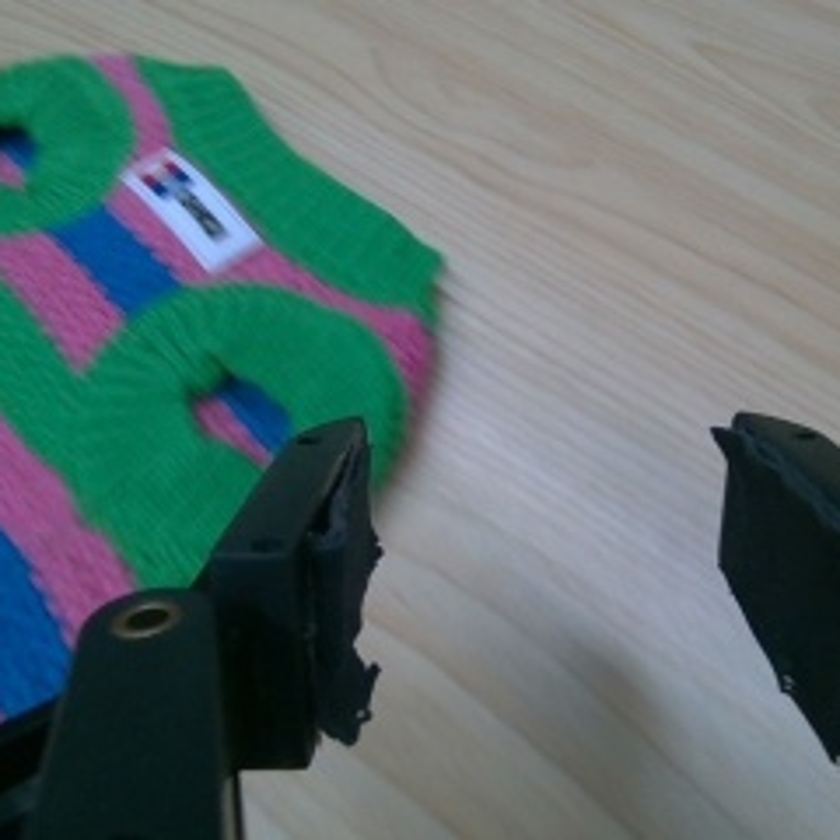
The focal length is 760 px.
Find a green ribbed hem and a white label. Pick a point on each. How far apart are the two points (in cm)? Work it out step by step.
Green ribbed hem: pixel (344, 239), depth ≈ 18.0 cm
White label: pixel (162, 180), depth ≈ 18.9 cm
Difference across the image ≈ 5.0 cm
Depth difference = 18.9 - 18.0 = 0.9 cm
Distance = sqrt(difference across the image^2 + depth difference^2) = sqrt(5.0^2 + 0.9^2) = 5.1 cm
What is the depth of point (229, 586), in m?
0.068
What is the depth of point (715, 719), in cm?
12.9
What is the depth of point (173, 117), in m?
0.201
